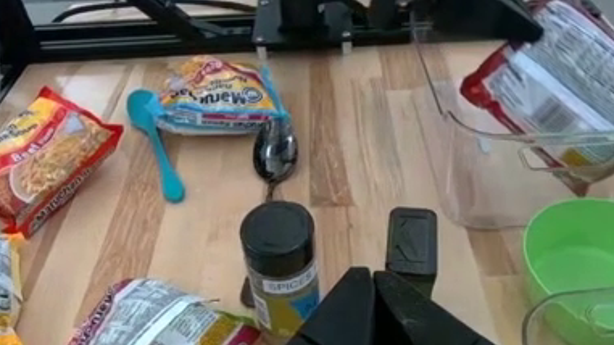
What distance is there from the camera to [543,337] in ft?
1.164

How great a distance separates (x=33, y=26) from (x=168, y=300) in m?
0.507

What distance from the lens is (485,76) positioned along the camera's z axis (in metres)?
0.423

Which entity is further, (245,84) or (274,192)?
(245,84)

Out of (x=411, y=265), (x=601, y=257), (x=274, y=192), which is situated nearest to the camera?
(x=411, y=265)

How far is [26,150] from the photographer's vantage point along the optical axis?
1.569ft

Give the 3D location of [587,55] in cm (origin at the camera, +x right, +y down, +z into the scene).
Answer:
(21.1, -8.8, 39.1)

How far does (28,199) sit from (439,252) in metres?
0.350

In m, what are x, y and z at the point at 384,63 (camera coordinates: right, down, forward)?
(0.096, -0.133, 0.652)

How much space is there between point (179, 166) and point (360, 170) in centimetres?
17.8

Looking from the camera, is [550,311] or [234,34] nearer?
[550,311]

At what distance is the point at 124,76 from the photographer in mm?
664

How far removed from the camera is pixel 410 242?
32.4 centimetres

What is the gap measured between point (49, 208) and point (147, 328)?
203 mm

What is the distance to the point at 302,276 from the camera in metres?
0.313

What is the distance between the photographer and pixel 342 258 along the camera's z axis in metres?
0.422

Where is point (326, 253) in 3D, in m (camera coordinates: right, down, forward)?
(0.016, 0.067, 0.427)

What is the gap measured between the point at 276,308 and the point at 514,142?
20.0 centimetres

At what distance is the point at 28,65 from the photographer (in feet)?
2.296

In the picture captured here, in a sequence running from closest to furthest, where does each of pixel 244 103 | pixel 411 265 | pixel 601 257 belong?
pixel 411 265
pixel 601 257
pixel 244 103

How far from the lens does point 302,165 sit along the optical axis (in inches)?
20.23

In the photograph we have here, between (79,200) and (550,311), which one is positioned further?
(79,200)

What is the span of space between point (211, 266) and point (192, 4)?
20.38 inches
